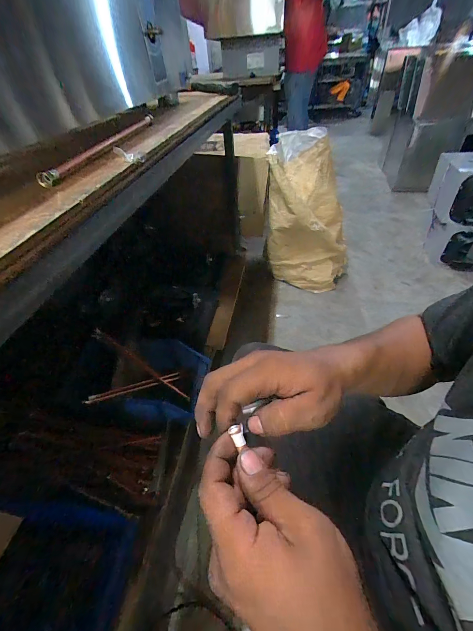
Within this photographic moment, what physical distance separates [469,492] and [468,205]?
1.552m

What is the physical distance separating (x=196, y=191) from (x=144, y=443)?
2.867ft

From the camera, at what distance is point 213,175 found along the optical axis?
3.312 ft

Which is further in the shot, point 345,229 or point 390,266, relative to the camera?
point 345,229

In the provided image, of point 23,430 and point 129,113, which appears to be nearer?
point 129,113

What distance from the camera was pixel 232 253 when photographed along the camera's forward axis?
4.129ft

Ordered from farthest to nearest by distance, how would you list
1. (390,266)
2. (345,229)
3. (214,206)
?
(345,229), (390,266), (214,206)

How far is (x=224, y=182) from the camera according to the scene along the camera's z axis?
3.427 ft

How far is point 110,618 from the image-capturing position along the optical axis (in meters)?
0.459

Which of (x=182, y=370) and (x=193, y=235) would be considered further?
(x=193, y=235)

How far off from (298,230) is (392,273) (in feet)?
2.106

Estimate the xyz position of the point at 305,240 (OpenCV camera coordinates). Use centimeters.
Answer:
(31.3, -34.0, 123.2)

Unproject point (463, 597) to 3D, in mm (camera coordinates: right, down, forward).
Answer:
(156, 194, 186)

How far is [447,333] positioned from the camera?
30.5cm

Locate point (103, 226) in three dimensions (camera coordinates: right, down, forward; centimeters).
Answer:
(-13.7, -9.2, 27.9)

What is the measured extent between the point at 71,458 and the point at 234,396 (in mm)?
549

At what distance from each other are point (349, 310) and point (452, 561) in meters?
1.153

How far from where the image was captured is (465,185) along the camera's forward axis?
4.042 feet

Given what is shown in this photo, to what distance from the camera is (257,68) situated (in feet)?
6.065

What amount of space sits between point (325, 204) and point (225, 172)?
0.492 meters

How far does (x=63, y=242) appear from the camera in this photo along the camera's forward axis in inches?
9.05

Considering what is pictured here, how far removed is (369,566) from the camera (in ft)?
0.964

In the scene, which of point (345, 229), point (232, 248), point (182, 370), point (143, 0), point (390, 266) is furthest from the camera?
point (345, 229)
